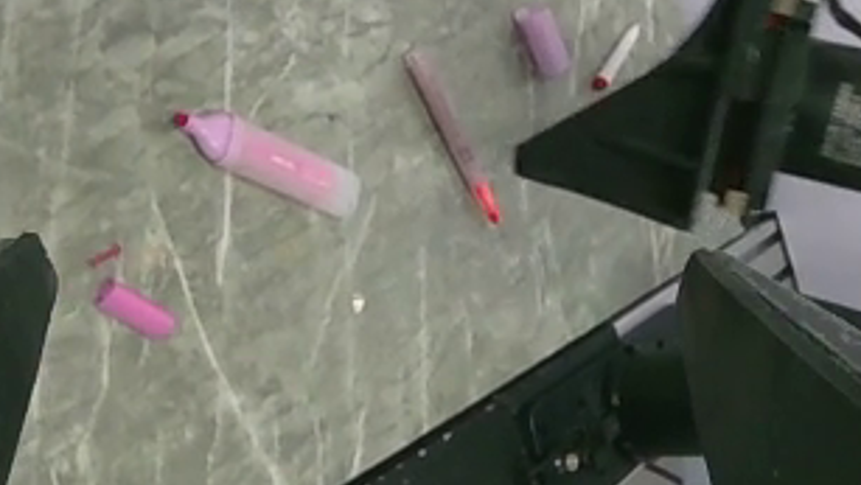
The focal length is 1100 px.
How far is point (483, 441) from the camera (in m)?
0.560
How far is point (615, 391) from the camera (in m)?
0.632
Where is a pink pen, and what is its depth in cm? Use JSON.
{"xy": [225, 138], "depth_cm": 46.9}
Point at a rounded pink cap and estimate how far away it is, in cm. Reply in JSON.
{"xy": [119, 301], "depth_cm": 41.4}
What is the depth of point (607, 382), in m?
0.637
